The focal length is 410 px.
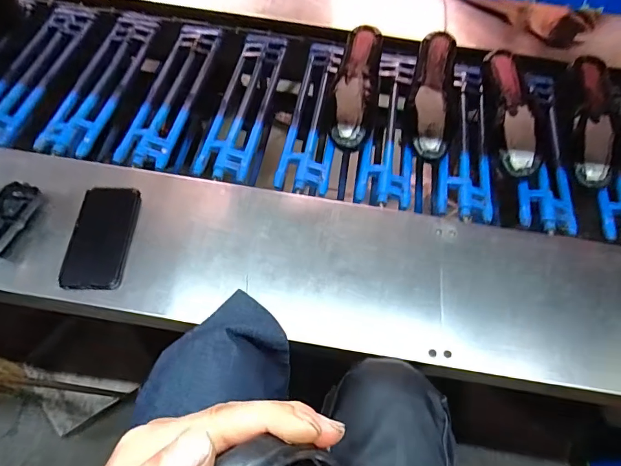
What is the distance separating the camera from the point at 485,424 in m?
1.13

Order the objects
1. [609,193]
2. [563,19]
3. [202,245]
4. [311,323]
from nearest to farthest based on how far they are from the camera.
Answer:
1. [311,323]
2. [202,245]
3. [609,193]
4. [563,19]

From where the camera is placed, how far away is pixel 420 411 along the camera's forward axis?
1.441 feet

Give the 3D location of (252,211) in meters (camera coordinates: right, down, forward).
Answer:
(-0.089, -0.032, 0.632)

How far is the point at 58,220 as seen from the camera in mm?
600

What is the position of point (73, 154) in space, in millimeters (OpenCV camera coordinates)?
(-414, -137, 732)

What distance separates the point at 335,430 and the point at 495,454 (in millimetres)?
1151

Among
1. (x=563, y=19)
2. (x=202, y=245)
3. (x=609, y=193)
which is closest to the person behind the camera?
(x=202, y=245)

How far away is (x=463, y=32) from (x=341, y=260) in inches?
30.53

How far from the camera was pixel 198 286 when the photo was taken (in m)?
0.56

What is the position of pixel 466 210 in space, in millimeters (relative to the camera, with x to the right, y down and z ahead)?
(269, -38, 698)

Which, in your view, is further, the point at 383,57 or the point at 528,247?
the point at 383,57

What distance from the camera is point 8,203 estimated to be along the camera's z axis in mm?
604

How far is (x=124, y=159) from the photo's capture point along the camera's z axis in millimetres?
735

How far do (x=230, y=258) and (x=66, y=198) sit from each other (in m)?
0.26

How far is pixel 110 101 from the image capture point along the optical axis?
81.9 centimetres

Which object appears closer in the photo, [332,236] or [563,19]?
[332,236]

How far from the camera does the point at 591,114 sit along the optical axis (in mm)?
740

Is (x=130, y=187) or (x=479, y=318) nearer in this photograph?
(x=479, y=318)

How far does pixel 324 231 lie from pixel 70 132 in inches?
20.33

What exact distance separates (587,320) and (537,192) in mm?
245

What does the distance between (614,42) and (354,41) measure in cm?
93.9

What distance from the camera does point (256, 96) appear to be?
840 millimetres
